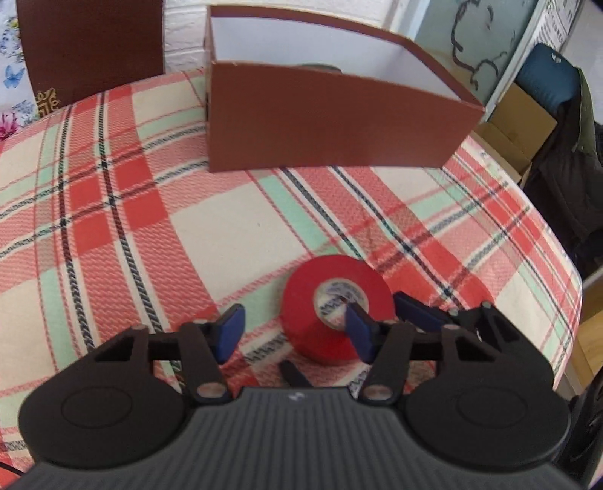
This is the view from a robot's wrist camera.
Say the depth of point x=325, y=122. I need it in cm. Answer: 21.2
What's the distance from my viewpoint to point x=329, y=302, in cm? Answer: 18.4
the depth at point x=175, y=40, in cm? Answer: 32.2
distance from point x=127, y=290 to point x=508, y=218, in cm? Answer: 41.4
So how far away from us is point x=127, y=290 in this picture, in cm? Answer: 16.5
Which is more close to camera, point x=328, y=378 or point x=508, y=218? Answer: point x=328, y=378
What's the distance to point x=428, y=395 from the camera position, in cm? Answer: 5.4
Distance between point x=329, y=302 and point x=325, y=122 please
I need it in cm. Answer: 14.0
